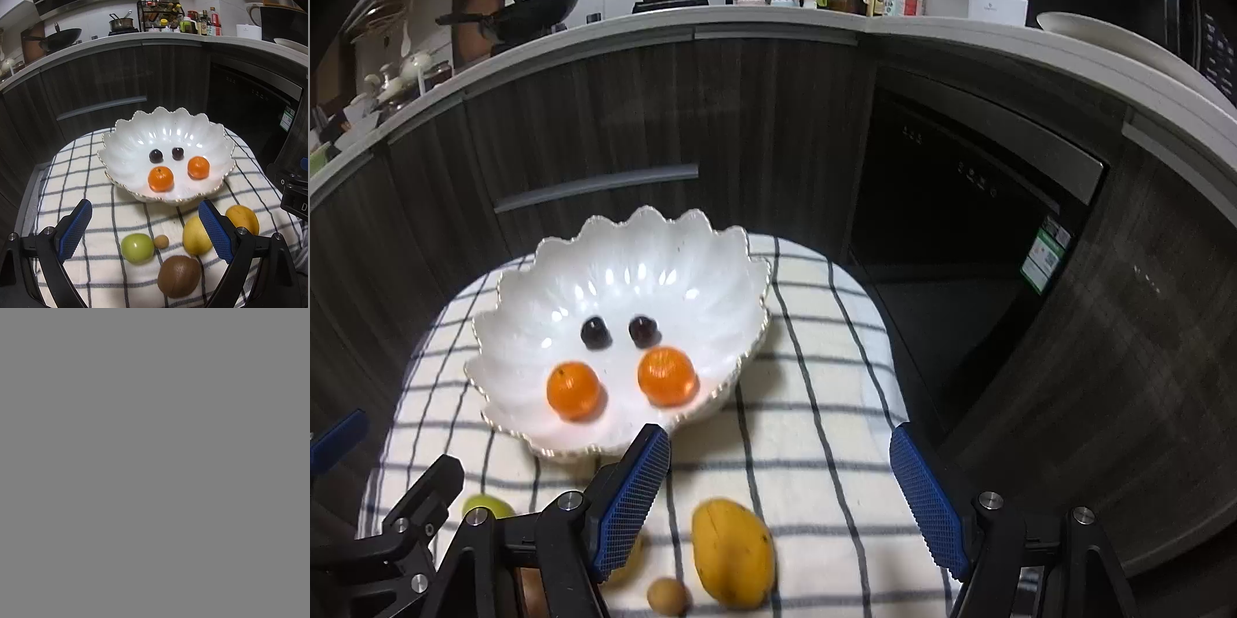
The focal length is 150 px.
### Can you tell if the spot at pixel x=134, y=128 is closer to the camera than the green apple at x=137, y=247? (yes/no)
no

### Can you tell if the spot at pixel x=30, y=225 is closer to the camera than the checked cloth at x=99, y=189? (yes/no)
no

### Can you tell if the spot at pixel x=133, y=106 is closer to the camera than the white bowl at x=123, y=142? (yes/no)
no

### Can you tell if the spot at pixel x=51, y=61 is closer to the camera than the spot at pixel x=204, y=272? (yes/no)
no

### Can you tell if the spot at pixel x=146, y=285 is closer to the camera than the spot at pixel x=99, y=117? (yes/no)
yes

